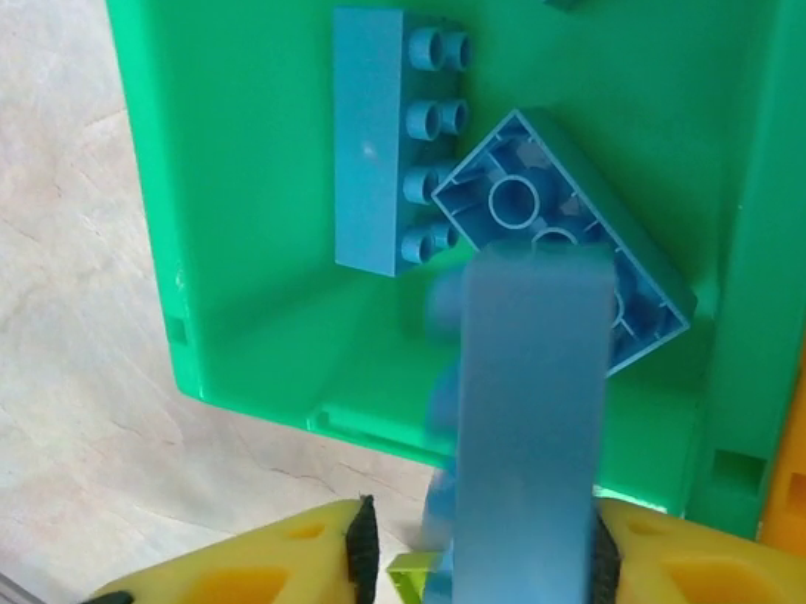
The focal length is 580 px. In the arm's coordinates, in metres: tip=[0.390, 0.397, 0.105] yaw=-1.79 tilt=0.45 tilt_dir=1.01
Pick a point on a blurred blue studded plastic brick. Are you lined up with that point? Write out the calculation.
Blurred blue studded plastic brick: at (529, 440)
Going straight down, the gripper lands at: (474, 528)
Error right in the image ≈ 0.011 m
Error up in the image ≈ 0.022 m
Image right, in the arm's axes = (cos(yaw), sin(yaw)) = (cos(-1.79), sin(-1.79)) = (-0.217, -0.976)
Image up, in the arm's axes = (-sin(yaw), cos(yaw)) = (0.976, -0.217)
Move = error right × image right + error up × image up = 0.011 × (-0.217, -0.976) + 0.022 × (0.976, -0.217) = (0.019, -0.016) m
Goal = tip + move = (0.390, 0.397) + (0.019, -0.016) = (0.409, 0.381) m
Length of the move = √(0.019² + (-0.016)²) = 0.025 m
Lined up (within 0.02 m)? 0.025 ≥ 0.02, so no
